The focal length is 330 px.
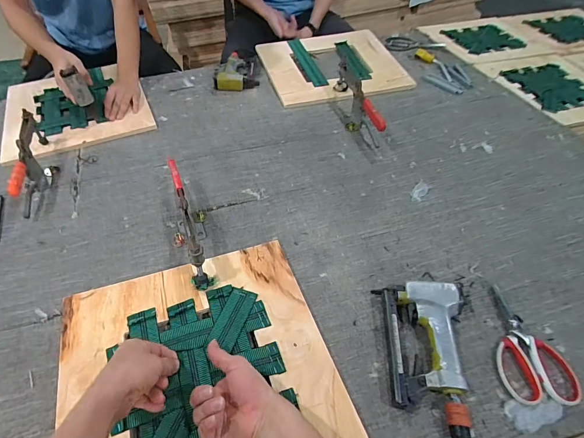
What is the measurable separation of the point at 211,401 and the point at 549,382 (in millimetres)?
485

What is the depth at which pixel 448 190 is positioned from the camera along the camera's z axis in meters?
0.78

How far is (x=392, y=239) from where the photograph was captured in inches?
26.86

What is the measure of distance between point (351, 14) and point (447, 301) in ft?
6.35

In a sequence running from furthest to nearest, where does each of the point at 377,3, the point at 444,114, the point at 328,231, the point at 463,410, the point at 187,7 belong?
1. the point at 377,3
2. the point at 187,7
3. the point at 444,114
4. the point at 328,231
5. the point at 463,410

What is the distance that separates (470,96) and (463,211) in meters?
0.46

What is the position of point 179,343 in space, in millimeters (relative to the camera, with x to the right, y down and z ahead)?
(-179, 197, 512)

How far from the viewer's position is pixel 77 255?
631mm

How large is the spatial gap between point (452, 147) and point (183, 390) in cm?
80.5

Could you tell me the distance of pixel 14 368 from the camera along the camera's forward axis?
1.604 feet

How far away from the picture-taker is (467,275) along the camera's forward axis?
2.090ft

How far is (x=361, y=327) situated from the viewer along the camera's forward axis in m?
0.57

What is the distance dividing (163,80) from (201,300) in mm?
846

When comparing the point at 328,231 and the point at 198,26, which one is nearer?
the point at 328,231

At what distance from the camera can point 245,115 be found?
952 mm

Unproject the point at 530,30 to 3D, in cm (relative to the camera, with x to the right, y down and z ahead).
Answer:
(107.1, -85.5, 161.7)

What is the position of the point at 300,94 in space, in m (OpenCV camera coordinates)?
(0.020, -0.376, 1.011)

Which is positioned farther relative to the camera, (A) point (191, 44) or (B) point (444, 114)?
(A) point (191, 44)

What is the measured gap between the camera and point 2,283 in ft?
1.90

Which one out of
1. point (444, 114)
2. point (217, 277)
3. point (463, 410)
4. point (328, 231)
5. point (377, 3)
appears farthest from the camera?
point (377, 3)

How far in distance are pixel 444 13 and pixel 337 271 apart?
209.8 centimetres

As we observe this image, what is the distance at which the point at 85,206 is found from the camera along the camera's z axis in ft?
2.34

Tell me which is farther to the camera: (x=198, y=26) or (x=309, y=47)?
(x=198, y=26)
